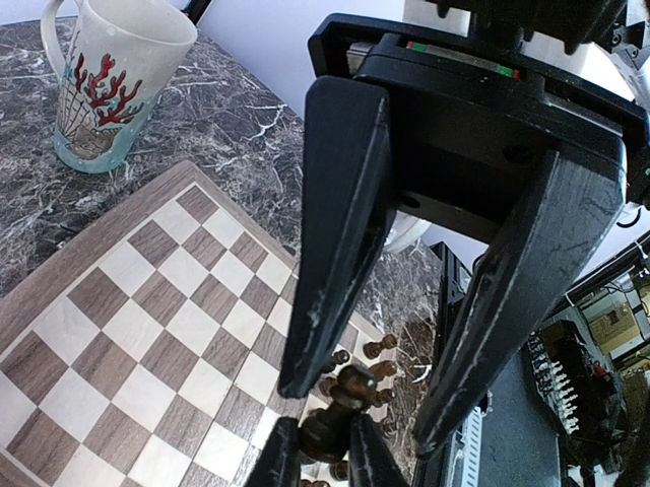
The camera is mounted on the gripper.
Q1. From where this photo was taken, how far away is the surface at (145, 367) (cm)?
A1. ~18.2 cm.

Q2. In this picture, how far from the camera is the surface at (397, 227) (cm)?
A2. ~44.1 cm.

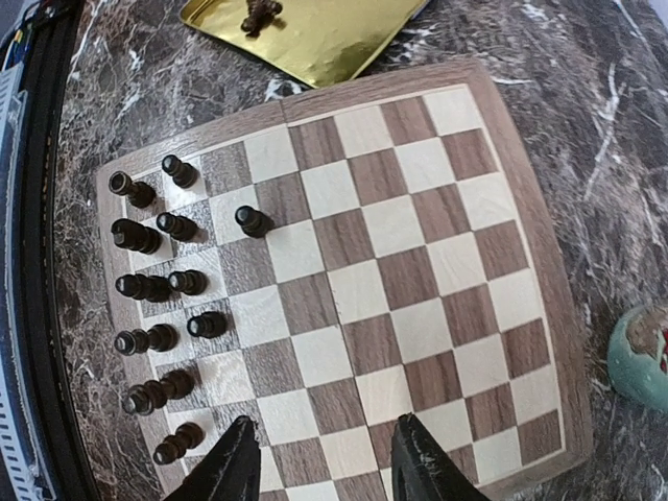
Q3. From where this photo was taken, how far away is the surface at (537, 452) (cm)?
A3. ~17.3 cm.

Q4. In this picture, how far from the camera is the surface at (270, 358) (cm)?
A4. ~19.5 cm.

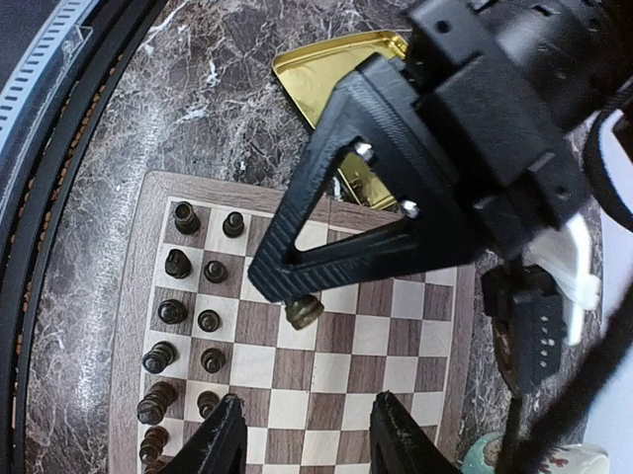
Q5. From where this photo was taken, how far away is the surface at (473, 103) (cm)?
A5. ~6.4 cm.

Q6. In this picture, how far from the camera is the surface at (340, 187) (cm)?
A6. ~29.4 cm.

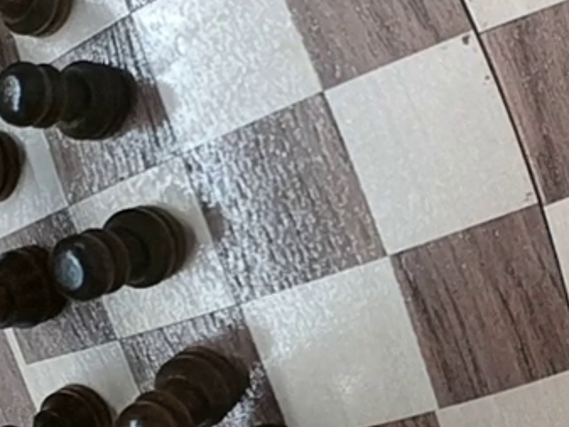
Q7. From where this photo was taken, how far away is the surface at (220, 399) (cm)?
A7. ~10.4 cm.

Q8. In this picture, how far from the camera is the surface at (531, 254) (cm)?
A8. ~9.3 cm.

